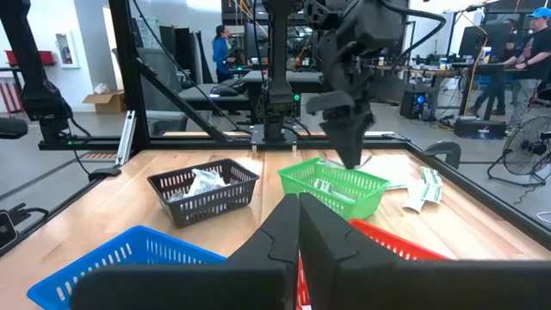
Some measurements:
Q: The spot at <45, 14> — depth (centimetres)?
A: 338.4
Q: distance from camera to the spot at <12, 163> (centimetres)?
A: 259.6
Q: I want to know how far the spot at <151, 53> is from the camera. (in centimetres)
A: 146.4
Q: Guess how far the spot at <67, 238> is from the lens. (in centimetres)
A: 39.3
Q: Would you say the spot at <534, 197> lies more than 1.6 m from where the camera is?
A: Yes.
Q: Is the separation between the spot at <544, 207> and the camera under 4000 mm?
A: Yes.
